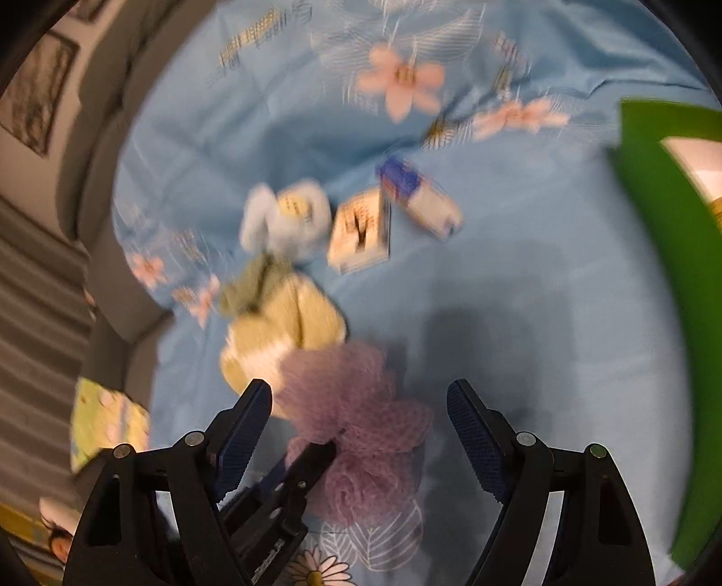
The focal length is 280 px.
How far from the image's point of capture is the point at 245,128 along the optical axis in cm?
28.0

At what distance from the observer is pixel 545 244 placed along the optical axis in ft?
0.498

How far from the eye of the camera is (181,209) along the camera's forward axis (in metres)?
0.395

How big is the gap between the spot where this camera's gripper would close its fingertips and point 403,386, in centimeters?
5.7

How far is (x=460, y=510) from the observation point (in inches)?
4.67

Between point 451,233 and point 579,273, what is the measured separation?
10.4 centimetres

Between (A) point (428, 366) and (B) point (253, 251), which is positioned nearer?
(A) point (428, 366)

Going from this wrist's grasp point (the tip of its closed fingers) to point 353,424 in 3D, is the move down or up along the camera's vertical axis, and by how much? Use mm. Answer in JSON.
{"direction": "down", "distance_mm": 30}

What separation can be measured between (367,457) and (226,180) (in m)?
0.397

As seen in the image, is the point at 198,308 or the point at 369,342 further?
the point at 198,308

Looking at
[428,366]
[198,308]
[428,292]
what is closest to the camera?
[428,366]

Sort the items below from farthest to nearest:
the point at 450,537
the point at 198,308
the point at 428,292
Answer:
1. the point at 198,308
2. the point at 428,292
3. the point at 450,537

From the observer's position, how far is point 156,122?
279 mm

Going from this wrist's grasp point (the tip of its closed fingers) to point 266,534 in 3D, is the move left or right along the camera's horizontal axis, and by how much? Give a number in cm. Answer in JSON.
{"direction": "left", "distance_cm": 4.3}

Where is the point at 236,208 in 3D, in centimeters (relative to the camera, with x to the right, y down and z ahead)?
(-19.3, -15.8, 39.0)

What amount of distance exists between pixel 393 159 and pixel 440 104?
4.68 inches

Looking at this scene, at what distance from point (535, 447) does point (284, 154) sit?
372 mm

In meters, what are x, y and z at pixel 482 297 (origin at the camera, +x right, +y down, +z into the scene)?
(0.080, -0.007, 0.169)

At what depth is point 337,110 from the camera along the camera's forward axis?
251 mm

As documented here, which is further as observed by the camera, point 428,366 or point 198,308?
point 198,308

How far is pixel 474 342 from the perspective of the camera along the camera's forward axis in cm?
16.0

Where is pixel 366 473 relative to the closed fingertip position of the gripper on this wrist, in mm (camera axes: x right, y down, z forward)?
(4, 60, 13)

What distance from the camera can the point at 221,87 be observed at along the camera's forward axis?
241 mm

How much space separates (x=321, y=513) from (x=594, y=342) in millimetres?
194

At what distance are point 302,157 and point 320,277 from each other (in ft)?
0.552

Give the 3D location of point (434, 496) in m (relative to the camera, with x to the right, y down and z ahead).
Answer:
(0.044, 0.110, 0.131)

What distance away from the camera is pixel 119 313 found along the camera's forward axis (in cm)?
64.1
